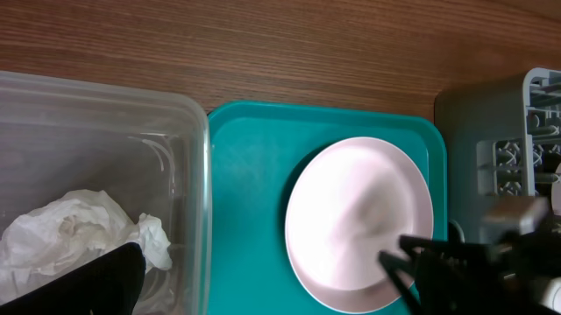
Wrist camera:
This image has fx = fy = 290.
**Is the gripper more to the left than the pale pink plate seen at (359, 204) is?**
Yes

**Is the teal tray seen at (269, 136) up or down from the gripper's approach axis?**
Move down.

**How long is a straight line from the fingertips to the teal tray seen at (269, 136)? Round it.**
Something like 21 centimetres.

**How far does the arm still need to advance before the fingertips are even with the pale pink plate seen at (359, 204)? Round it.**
About 20 centimetres, forward only.

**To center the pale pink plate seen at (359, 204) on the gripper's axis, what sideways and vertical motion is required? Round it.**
You'd move 9 centimetres right and 12 centimetres down.

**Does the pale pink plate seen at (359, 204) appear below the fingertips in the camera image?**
No.

